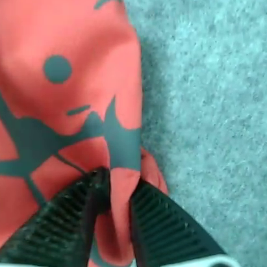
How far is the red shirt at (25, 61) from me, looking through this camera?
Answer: 110mm
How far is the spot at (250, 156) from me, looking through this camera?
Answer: 127mm
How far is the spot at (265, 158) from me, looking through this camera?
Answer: 127mm
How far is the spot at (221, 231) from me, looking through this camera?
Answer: 136mm
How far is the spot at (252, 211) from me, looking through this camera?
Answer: 133mm
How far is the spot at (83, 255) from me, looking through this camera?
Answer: 95mm
